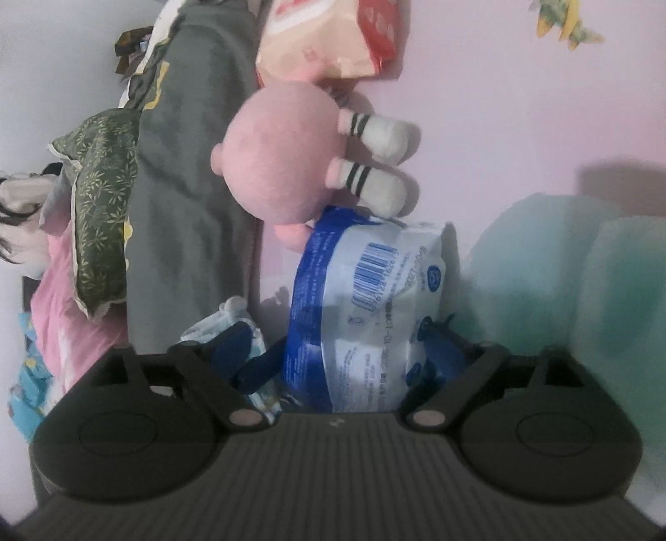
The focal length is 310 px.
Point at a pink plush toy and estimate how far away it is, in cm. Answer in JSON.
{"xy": [281, 160], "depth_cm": 17.8}
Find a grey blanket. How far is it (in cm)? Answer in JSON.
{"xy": [190, 243], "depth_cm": 23.7}
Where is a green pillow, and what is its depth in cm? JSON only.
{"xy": [98, 152], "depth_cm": 38.3}
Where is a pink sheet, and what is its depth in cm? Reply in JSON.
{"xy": [82, 341], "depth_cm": 31.2}
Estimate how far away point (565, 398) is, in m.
0.053
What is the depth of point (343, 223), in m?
0.175
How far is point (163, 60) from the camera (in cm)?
28.9
